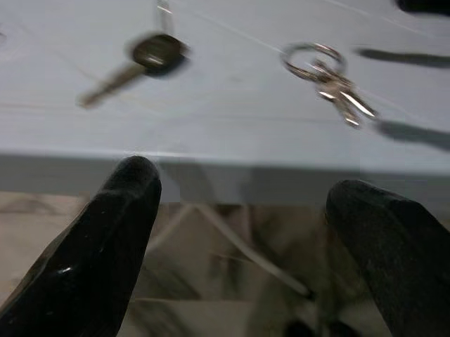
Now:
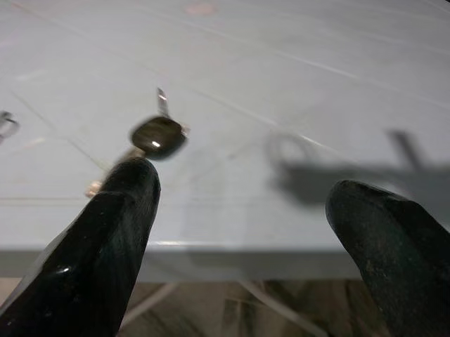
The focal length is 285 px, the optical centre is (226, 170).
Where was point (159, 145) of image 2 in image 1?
[160, 62]
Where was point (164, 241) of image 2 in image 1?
[165, 152]
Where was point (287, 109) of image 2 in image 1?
[295, 39]
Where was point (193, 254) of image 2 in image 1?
[194, 167]
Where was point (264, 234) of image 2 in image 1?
[269, 150]
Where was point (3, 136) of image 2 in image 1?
out of view
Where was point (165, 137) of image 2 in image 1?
[167, 54]
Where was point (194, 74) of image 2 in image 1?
out of view
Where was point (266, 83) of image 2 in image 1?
[273, 14]
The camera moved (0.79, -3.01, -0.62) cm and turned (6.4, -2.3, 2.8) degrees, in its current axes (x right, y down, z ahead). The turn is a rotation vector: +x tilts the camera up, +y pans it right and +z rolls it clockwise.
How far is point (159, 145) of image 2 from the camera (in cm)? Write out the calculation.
Same point in image 1: (160, 62)
Lens distortion: small
Corrected for the turn = (160, 62) rotated by (-6.4, 2.3, -2.8) degrees = (170, 101)
Parallax in y = 101 - 145 = -44 px
Pixels from centre = 101 - 170 = -69 px
Depth = (focal length × move down - pixels from centre × move ahead) / parallax = (285 × (-3.01) - (-69) × (-0.62)) / (-44) = (-857.85 - 42.78) / (-44) = -900.63 / (-44) = 20.5 cm
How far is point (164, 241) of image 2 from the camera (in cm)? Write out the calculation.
Same point in image 1: (165, 152)
Lens distortion: small
Corrected for the turn = (165, 152) rotated by (-6.4, 2.3, -2.8) degrees = (177, 187)
Parallax in y = 187 - 241 = -54 px
Pixels from centre = 187 - 170 = 17 px
Depth = (focal length × move down - pixels from centre × move ahead) / parallax = (285 × (-3.01) - 17 × (-0.62)) / (-54) = (-857.85 - (-10.54)) / (-54) = -847.31 / (-54) = 15.7 cm
